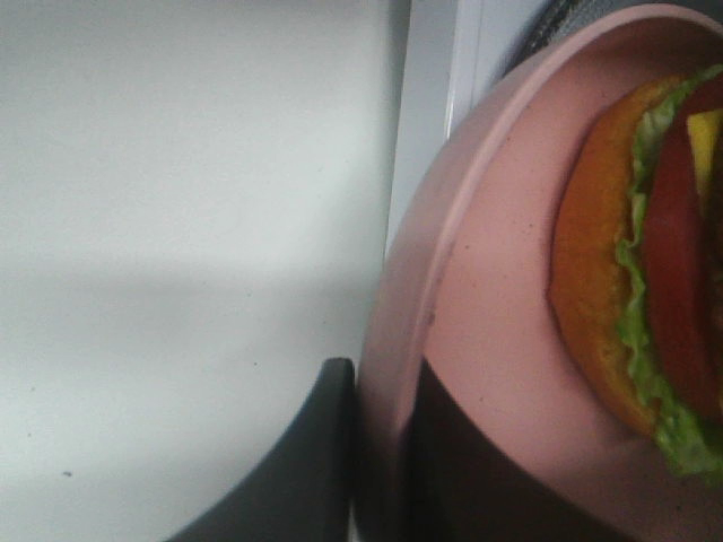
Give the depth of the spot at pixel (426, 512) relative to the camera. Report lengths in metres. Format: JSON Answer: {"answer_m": 0.070}
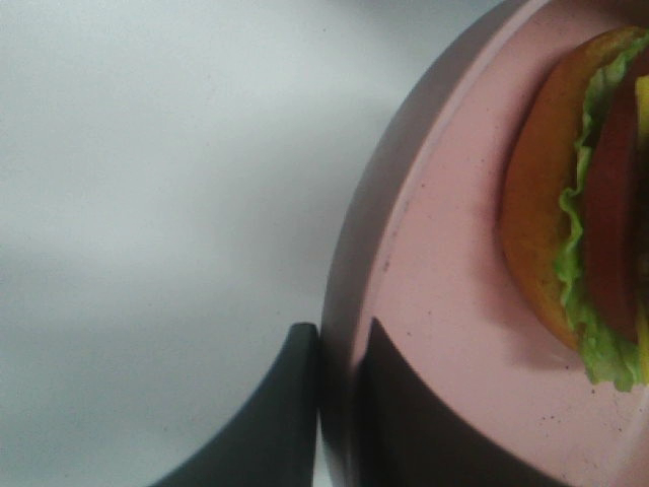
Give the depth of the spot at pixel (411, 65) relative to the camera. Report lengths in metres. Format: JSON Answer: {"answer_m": 0.275}
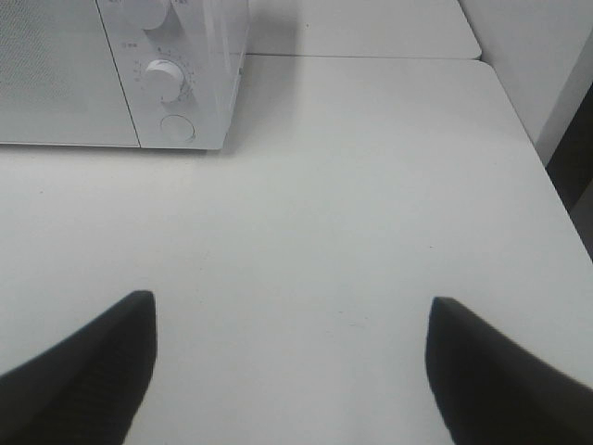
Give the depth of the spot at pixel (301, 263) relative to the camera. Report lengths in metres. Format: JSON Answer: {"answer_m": 0.423}
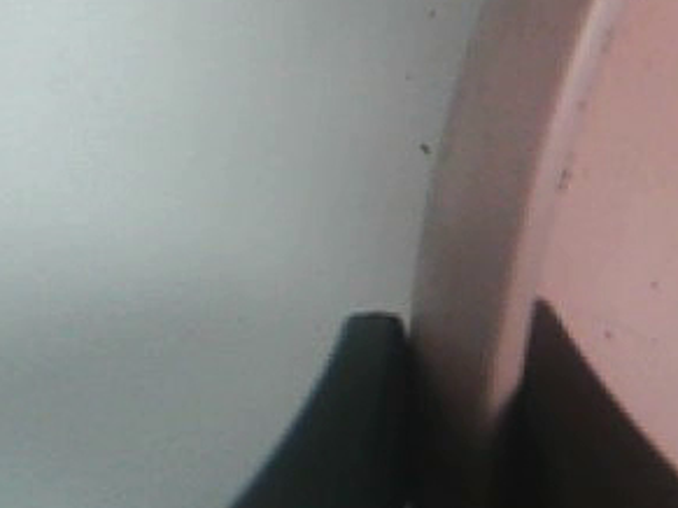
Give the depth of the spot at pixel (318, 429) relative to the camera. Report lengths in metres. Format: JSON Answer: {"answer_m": 0.094}
